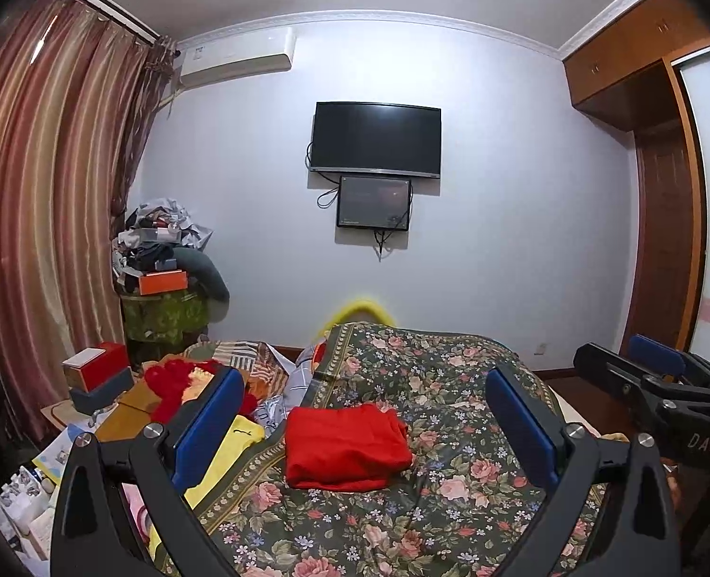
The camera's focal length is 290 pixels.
- In this image, which is closer: the surface at (167, 288) or the surface at (325, 394)?
- The surface at (325, 394).
- Distance from the surface at (325, 394) to the surface at (480, 185)? I need it in cm.
- 146 cm.
- Nearer to camera: the surface at (277, 413), or the surface at (166, 252)?
- The surface at (277, 413).
- From this vantage point, how far off is the surface at (480, 185)? I need it in cm.
- 154 cm.
- How far away does the surface at (318, 252) sit from the point where this was shot? I need it in cm.
- 167 cm.
- Find the depth of the surface at (483, 56). I need it in cm.
- 134 cm.
- Estimate the real-world distance between the surface at (483, 56) and the surface at (166, 252). I need it in cm.
- 231 cm.
